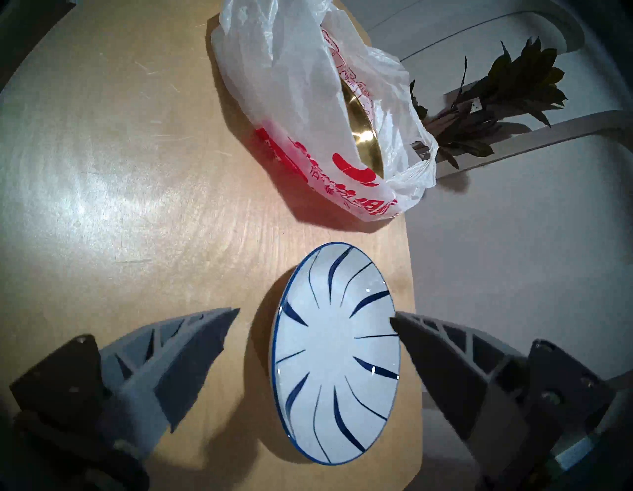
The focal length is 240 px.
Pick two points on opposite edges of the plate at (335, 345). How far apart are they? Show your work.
Actual span ≈ 19.7 cm
Opposite edges: (332, 465), (337, 242)
Span in the image = √((337 - 332)² + (465 - 242)²) = 223 px
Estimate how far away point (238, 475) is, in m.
0.15
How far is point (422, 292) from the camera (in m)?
1.49
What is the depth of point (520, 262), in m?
1.17
